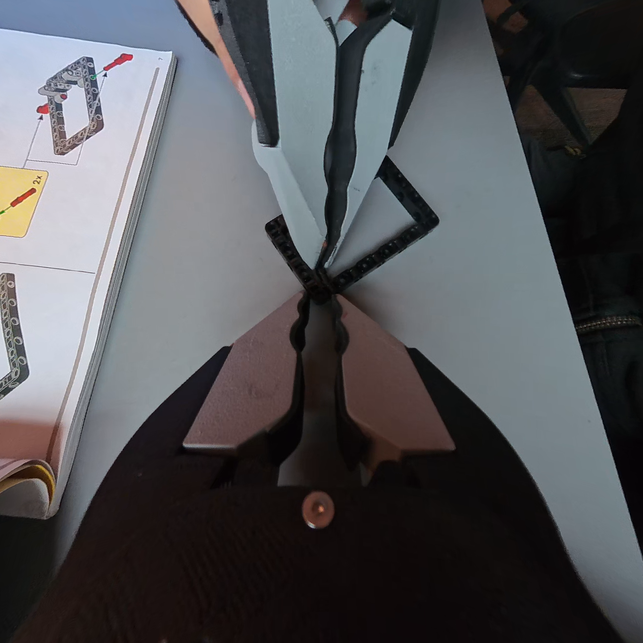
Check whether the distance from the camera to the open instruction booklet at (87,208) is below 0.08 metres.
No.
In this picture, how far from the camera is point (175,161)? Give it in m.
Roughly 0.166 metres from the viewpoint.
